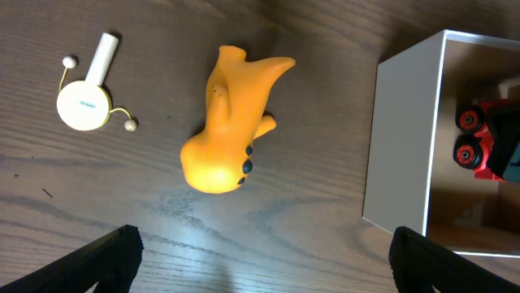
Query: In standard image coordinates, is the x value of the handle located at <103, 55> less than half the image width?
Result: yes
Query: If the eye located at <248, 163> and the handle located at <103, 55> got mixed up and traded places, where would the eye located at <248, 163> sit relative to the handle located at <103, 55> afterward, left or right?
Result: left
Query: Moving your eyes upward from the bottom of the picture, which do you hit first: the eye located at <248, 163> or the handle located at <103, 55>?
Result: the eye
